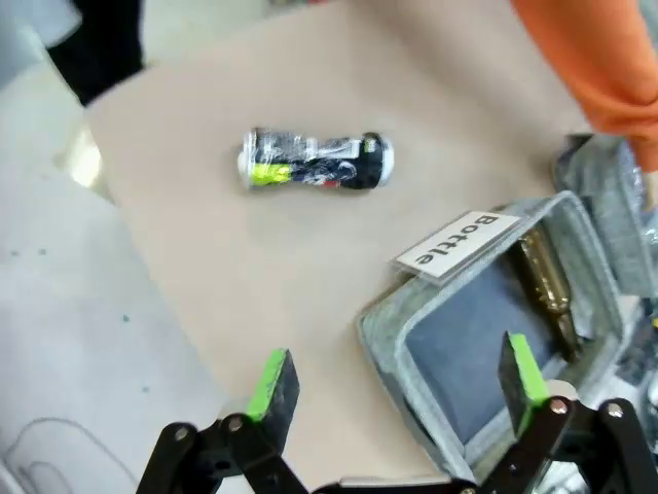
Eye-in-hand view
Need depth of the spot at (182,384) from the camera. Measure in cm. about 114.2cm
Need depth of the spot at (340,196) from the camera. Measure in cm. about 36.6cm
Need depth of the spot at (329,97) from the camera. Measure in cm. about 37.7cm
Need depth of the spot at (311,240) from the camera. Measure in cm. about 35.5cm
